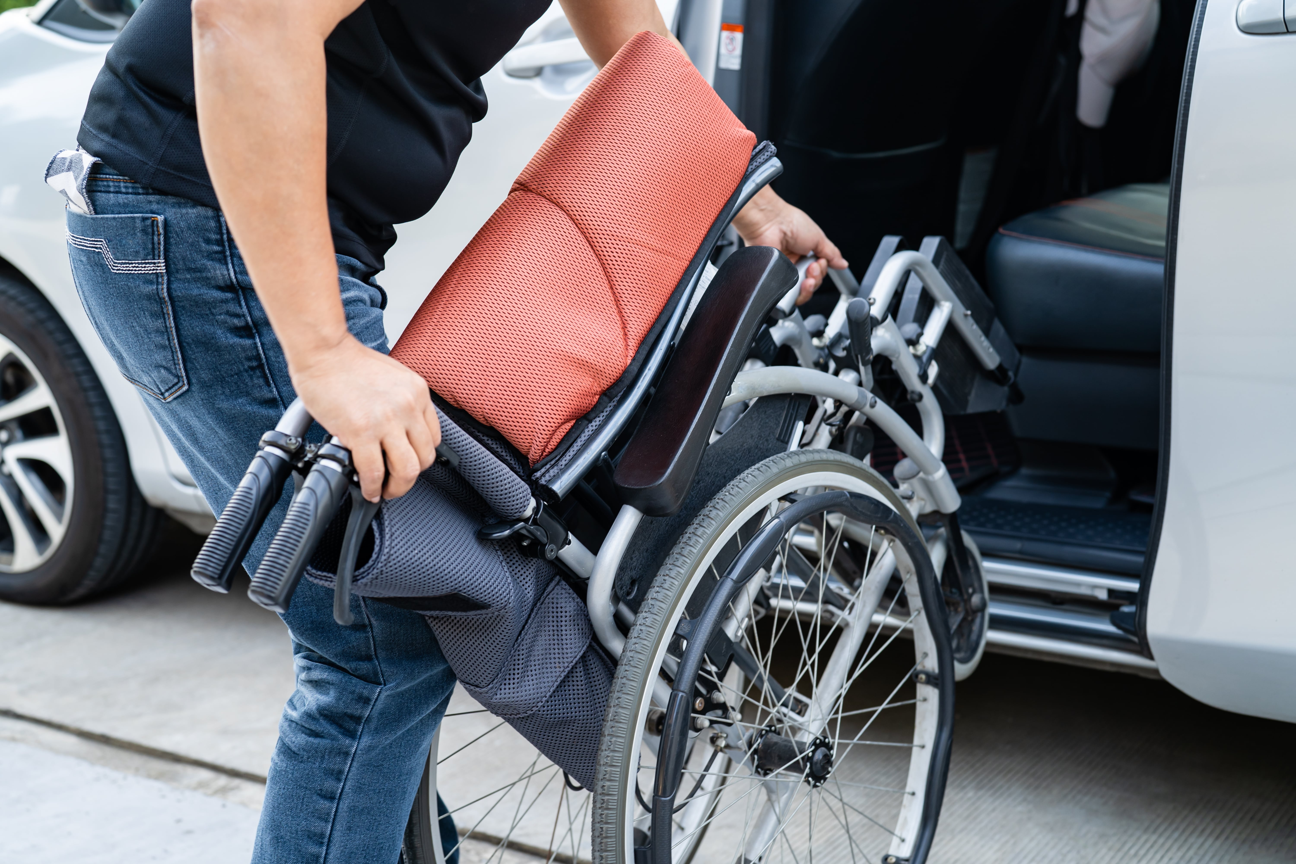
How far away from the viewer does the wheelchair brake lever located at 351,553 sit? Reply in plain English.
Its depth is about 1.36 m.
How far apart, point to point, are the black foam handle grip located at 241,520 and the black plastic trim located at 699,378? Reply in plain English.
Around 0.45 m.
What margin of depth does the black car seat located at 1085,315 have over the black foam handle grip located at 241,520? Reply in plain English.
Looks like 1.02 m.
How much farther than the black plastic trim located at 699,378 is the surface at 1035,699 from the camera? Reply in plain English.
0.89 m, approximately.
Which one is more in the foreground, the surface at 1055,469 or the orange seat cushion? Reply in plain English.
The closer one is the orange seat cushion.
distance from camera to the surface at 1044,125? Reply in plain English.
2.91 m from the camera.
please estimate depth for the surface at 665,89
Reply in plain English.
Roughly 1.59 m from the viewpoint.
